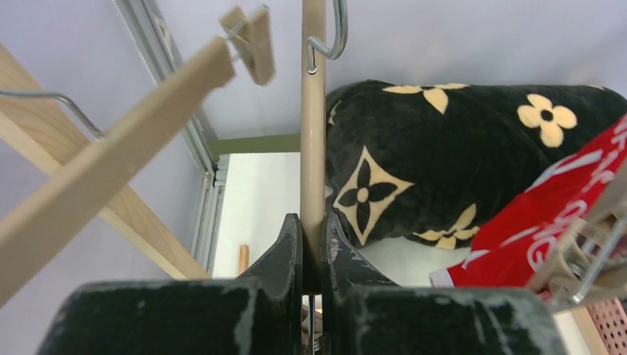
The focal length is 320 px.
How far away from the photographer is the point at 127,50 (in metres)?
0.46

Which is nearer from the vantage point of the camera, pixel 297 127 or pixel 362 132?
pixel 362 132

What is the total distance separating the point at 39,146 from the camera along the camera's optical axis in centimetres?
13.9

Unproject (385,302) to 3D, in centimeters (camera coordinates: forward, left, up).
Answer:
(3.4, -0.7, -1.3)

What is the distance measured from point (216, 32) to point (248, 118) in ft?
0.75

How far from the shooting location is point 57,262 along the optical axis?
32.0 centimetres

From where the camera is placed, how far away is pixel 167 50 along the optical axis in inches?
20.46

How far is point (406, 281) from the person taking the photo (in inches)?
23.31

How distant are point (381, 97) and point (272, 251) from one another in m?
0.55

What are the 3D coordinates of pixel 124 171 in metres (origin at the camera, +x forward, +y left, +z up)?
(0.157, 0.096, 0.003)

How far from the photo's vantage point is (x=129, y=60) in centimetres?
46.2

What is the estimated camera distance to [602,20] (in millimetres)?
562

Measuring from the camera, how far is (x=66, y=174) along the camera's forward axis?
0.14 metres

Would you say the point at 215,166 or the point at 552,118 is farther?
the point at 215,166

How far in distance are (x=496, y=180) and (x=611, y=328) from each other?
0.30m

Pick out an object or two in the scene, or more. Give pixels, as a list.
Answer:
- bare wooden hanger (312, 126)

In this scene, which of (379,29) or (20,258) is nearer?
(20,258)

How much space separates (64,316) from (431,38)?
0.65 metres
